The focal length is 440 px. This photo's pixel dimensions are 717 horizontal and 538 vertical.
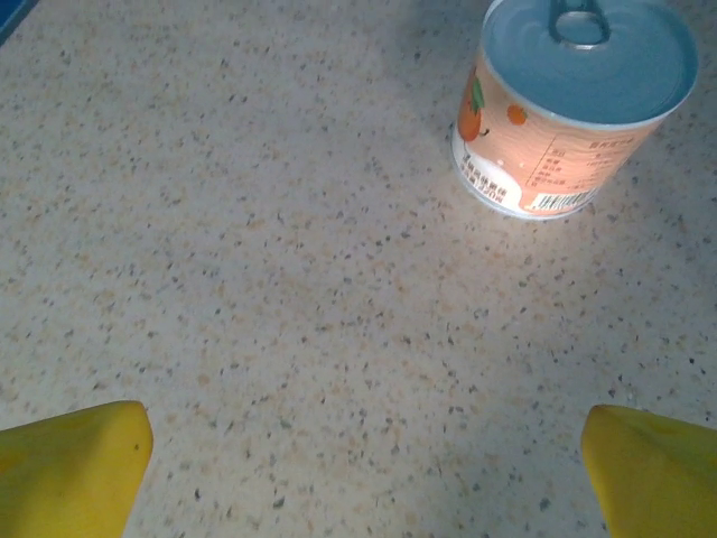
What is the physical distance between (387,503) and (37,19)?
1.012 ft

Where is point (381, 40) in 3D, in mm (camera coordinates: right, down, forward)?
(13, -127, 241)

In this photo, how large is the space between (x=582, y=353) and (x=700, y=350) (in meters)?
0.05

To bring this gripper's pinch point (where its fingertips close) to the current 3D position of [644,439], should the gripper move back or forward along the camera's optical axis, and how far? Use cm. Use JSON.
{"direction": "back", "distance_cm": 2.0}

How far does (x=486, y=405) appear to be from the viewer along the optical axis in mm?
163

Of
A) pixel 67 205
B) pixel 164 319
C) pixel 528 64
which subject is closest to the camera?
pixel 528 64

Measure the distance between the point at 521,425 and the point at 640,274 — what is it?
8.6 cm

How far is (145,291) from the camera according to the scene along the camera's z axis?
17.9 cm

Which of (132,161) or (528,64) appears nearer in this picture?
(528,64)

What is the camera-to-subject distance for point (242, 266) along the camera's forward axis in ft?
0.60

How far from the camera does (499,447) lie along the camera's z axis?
15.7 cm

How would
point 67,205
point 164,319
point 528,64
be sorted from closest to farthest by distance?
point 528,64 → point 164,319 → point 67,205

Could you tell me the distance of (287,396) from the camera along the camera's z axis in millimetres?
163

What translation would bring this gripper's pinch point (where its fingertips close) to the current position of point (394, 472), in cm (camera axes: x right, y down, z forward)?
(1.2, 3.8, 6.0)

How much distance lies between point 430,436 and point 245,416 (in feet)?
0.22

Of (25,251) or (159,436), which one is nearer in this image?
(159,436)

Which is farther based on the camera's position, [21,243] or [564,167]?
[21,243]

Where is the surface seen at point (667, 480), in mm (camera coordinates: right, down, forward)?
(49, 33, 68)

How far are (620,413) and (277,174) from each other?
6.56 inches

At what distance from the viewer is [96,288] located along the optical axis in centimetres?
17.9

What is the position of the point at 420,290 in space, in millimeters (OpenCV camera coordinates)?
(26, 9, 181)

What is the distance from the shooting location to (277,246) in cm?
18.8

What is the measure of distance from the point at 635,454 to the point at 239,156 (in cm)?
19.0

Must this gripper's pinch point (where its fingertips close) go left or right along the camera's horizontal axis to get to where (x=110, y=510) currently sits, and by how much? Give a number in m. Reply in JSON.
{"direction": "left", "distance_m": 0.048}

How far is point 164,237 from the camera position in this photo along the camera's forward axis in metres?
0.19

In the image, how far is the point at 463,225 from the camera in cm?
19.4

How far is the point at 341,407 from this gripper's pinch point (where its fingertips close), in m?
0.07
